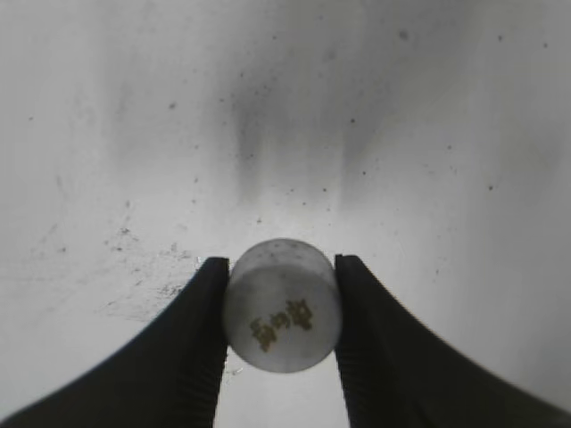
To pick up the cap, how wide is it across? Use cm.

2.8

Give an estimate of the distance between the table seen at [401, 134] and the cap seen at [283, 306]. Use cm.

7.0

